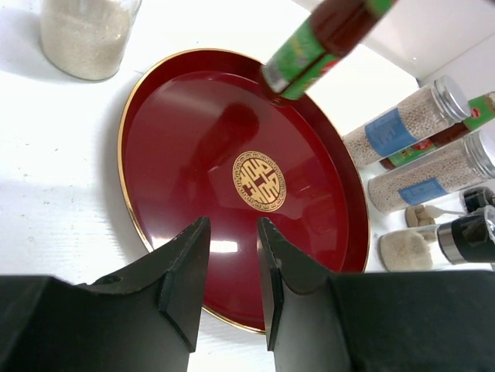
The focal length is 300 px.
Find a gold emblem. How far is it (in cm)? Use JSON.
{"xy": [258, 177], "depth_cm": 32.7}
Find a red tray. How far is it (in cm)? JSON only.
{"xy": [206, 149], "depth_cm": 30.2}
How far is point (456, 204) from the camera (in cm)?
43.4
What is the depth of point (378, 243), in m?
0.413
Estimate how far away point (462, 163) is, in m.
0.351
